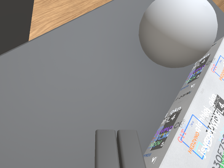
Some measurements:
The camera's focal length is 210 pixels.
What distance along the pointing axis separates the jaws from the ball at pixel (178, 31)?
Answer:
92 mm ahead.
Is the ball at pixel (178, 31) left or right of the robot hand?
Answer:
Right!
